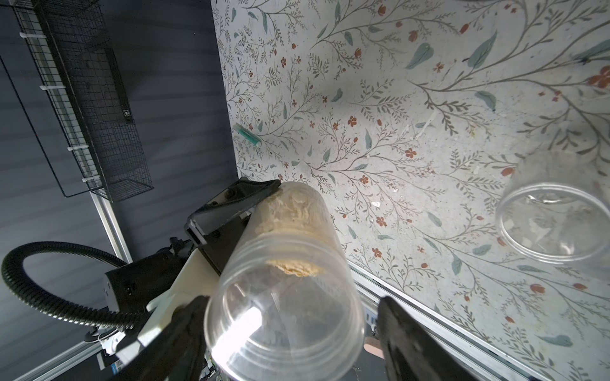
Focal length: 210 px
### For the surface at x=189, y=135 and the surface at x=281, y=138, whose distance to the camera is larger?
The surface at x=189, y=135

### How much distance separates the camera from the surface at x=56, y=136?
18.7 inches

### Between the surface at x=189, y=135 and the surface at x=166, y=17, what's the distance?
11.4 inches

